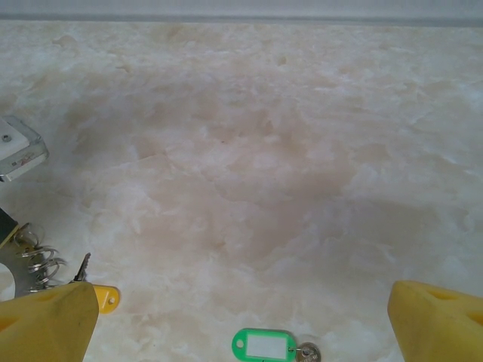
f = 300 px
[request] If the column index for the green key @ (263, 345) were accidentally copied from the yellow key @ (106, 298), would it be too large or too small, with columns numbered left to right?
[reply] Too small.
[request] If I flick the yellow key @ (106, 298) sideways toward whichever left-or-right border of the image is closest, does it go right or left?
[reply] Left.
